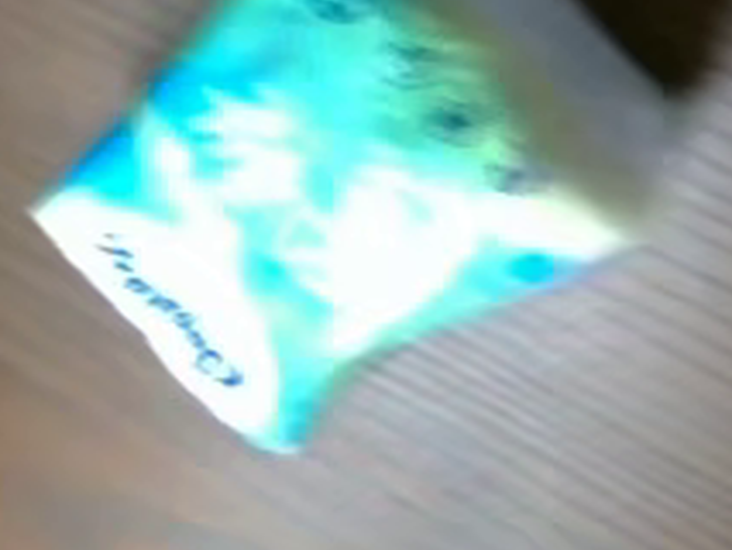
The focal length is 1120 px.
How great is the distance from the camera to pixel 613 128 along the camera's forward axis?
121 mm

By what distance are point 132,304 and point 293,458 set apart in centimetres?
7.0

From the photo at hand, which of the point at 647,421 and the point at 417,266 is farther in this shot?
the point at 647,421

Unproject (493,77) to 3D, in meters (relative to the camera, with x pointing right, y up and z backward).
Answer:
(0.013, 0.020, -0.113)

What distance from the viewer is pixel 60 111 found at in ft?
0.587

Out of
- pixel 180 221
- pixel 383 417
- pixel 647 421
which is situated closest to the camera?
pixel 180 221

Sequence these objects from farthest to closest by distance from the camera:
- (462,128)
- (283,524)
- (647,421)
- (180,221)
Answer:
(283,524) → (647,421) → (180,221) → (462,128)

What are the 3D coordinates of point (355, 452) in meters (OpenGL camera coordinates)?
(-0.002, -0.031, -0.199)

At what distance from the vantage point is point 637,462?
0.578ft

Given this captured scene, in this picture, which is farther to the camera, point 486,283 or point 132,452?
point 132,452

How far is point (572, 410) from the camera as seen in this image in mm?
175

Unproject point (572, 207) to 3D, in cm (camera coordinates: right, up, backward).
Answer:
(2.1, 0.7, -11.6)

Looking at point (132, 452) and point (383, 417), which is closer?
point (383, 417)

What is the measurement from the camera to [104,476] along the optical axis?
23.4 centimetres

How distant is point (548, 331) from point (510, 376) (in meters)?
0.012

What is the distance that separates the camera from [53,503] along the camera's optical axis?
9.77 inches

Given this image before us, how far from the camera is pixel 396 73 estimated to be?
11.4 centimetres

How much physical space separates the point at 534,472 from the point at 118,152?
0.295 feet

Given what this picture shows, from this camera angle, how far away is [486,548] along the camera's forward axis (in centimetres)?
20.2

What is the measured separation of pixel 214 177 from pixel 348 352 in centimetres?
2.8

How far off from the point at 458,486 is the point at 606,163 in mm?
92

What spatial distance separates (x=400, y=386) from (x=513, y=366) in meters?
0.021

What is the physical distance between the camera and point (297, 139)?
12.2 cm
